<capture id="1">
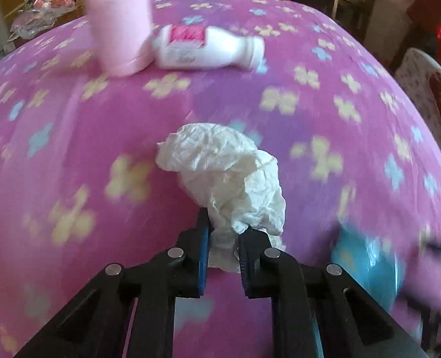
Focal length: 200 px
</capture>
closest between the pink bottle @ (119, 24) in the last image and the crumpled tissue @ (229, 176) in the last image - The crumpled tissue.
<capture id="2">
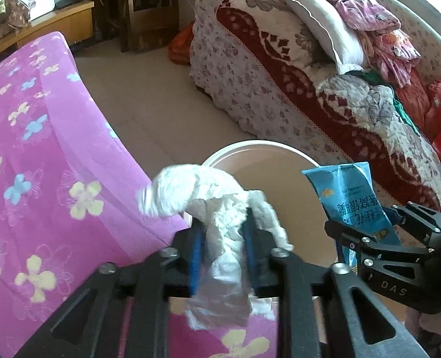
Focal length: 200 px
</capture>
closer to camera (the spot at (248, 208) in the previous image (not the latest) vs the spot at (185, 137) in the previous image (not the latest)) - The spot at (248, 208) in the previous image (not the latest).
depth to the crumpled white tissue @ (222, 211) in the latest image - 0.102 m.
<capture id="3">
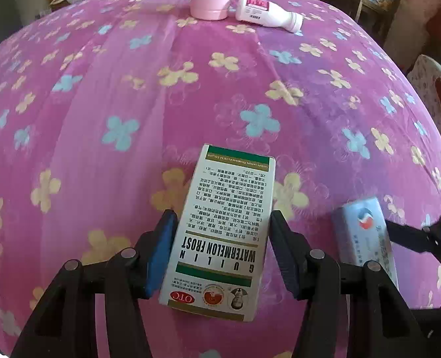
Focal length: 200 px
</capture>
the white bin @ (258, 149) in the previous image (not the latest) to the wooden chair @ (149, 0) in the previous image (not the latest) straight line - 1.349 m.
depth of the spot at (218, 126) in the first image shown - 0.123 m.
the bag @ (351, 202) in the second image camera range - 0.163 m.
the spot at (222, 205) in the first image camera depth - 0.100 m.
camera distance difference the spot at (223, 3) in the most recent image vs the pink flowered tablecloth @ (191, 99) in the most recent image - 0.050 m.
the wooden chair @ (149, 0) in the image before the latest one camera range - 0.888 m.
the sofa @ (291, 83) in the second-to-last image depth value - 0.486 m.
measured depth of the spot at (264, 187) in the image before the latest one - 0.424 m.
